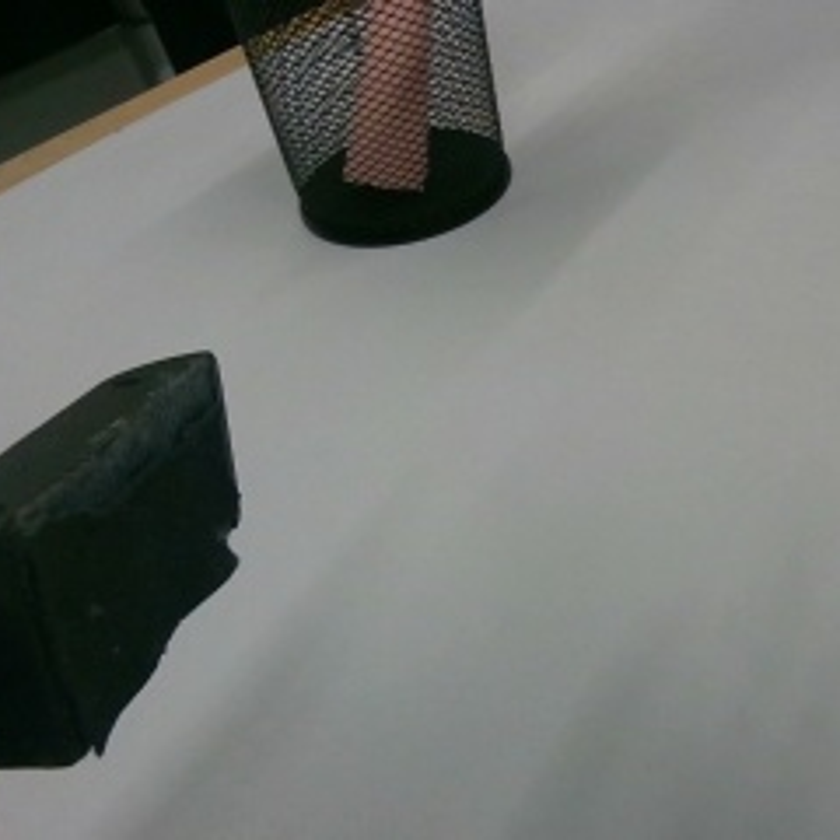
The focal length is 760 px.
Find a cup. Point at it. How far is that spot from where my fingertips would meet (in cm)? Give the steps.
Where the fingertips would meet: at (593, 433), depth ≈ 11.2 cm
Cup: at (393, 120), depth ≈ 25.0 cm
Forward = object depth - fingertip depth = 25.0 - 11.2 = 13.8 cm
Right of the fingertips ≈ -5.3 cm
Down from the fingertips ≈ -10.1 cm
Total distance = √(forward² + right² + down²) = √(13.8² + (-5.3)² + (-10.1)²) = 17.9 cm
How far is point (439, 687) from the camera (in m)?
0.147
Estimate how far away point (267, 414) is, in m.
0.213
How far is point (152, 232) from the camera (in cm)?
30.4
